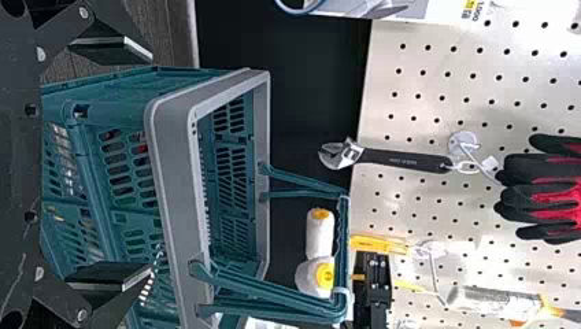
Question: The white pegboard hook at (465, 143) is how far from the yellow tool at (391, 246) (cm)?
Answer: 18.5 cm.

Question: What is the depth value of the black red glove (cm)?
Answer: 28.3 cm.

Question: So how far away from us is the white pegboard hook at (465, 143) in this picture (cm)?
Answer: 38.1 cm.

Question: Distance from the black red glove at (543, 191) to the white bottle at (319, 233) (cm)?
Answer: 27.2 cm.

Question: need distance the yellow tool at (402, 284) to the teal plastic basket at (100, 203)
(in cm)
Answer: 45.4 cm.

